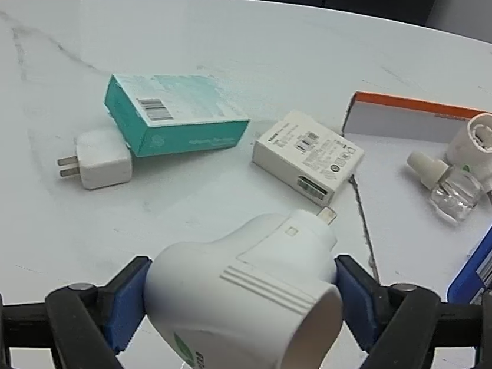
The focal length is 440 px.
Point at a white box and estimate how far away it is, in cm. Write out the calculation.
Position in the image: (306, 155)
Endpoints: (269, 130), (346, 181)
Apparent span = √((346 − 269)² + (181 − 130)²) = 92 px
Real span ≈ 7.5 cm
Depth = focal length × real span / apparent span = 440 × 7.5 / 92 = 35.9 cm
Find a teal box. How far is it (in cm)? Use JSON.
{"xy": [162, 112], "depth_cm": 31.6}
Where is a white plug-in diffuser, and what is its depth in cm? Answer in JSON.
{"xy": [247, 307], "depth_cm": 10.7}
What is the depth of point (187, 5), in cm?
53.3
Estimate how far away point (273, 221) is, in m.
0.138
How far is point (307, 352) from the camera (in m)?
0.114
